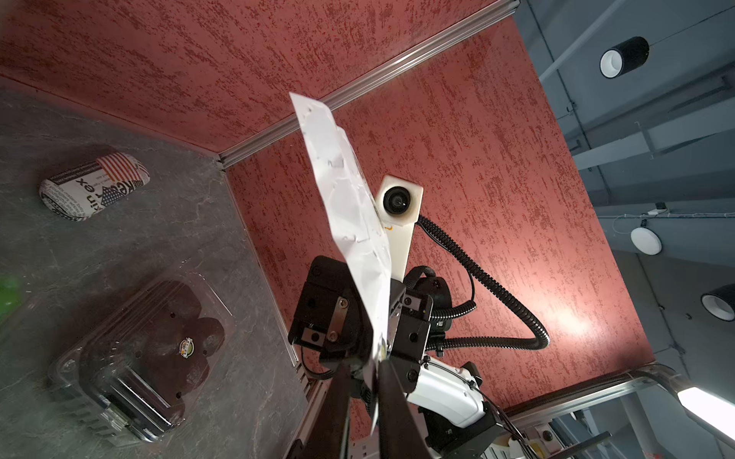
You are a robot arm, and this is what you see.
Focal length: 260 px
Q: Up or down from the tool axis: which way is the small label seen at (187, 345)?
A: Move down.
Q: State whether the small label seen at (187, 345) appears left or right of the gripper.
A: Going by the photo, left.
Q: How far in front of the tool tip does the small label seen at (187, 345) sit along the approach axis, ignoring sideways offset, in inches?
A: Approx. 7.4 in.
